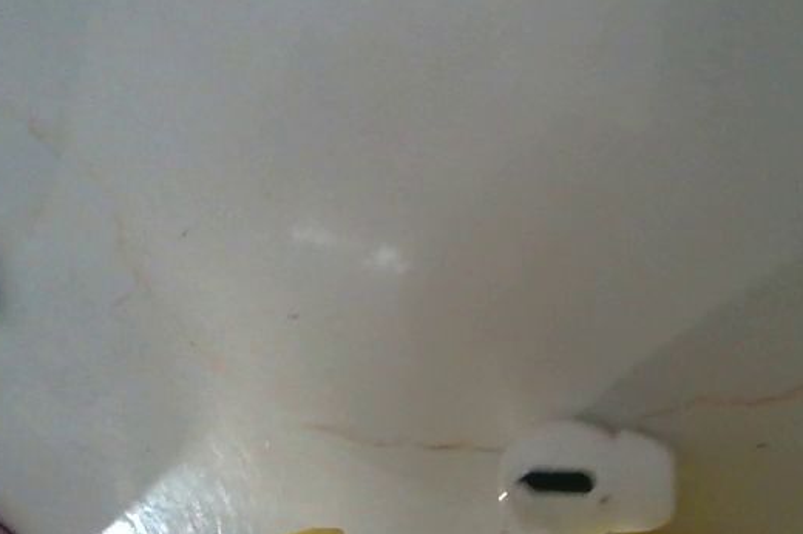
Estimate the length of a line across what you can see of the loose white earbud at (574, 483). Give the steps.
Real span: about 2.0 cm
Edges: (519, 437), (631, 531)
Span in the image = sqrt((631 - 519)^2 + (531 - 437)^2) = 146 px
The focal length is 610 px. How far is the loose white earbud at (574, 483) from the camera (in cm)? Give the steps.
Depth = focal length * real span / span in the image = 610 * 2.0 / 146 = 8.4 cm
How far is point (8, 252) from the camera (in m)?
0.108
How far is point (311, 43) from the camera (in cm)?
6.9
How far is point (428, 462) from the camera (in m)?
0.097
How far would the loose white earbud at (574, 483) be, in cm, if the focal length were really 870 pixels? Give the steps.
Depth = focal length * real span / span in the image = 870 * 2.0 / 146 = 11.9 cm
